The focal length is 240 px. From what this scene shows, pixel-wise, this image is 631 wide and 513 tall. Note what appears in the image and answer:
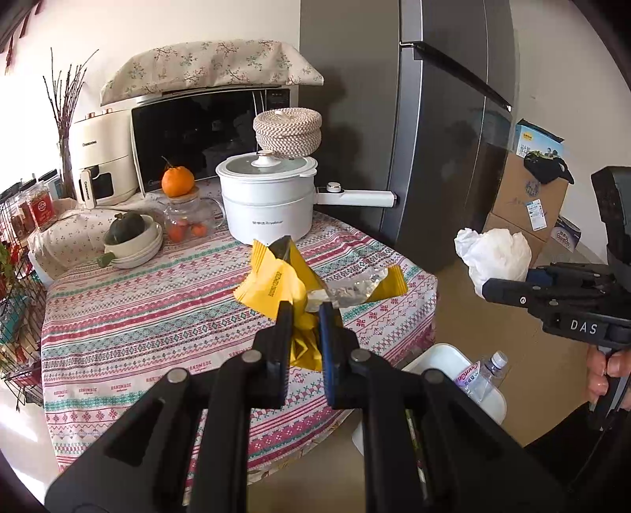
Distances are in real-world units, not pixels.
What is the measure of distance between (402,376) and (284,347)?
0.147 ft

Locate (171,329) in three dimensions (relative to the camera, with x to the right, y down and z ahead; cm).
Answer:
(-22.9, 13.8, 35.3)

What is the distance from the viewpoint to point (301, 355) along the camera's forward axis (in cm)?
12.3

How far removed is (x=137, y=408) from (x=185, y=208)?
559 mm

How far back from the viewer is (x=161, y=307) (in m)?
0.389

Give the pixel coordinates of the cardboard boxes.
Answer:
(525, 201)

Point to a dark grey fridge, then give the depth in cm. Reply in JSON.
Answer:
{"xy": [454, 138], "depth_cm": 55.1}

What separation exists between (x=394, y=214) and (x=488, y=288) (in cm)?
50.2

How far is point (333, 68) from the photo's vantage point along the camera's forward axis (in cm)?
64.0

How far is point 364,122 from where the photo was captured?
0.615 m

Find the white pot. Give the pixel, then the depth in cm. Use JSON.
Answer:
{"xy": [268, 197], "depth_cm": 47.2}

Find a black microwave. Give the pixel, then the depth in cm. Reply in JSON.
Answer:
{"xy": [205, 134], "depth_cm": 54.9}

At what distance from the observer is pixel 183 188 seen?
1.631 feet

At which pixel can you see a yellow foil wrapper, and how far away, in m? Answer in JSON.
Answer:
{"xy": [276, 284], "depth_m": 0.149}

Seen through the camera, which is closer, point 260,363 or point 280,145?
point 260,363

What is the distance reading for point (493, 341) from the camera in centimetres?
64.6

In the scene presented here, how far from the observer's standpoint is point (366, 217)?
2.384 feet

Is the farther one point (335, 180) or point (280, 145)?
point (335, 180)

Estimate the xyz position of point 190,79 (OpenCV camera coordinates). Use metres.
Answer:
(-0.276, -0.408, 0.430)

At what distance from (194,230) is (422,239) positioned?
677 millimetres

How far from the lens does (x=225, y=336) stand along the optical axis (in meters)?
0.356

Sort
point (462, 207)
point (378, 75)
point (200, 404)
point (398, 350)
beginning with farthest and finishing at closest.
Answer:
point (462, 207) > point (378, 75) > point (398, 350) > point (200, 404)

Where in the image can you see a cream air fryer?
[101, 158]
